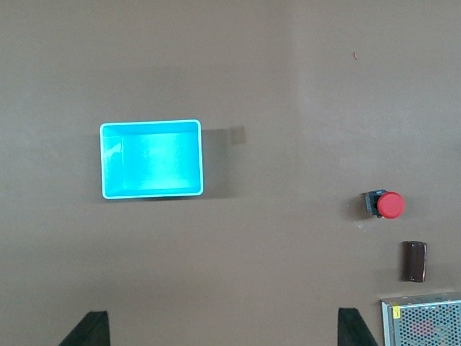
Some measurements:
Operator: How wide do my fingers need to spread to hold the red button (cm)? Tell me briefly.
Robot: Roughly 3.9 centimeters.
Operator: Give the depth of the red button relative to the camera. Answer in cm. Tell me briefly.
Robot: Approximately 55.0 centimeters.
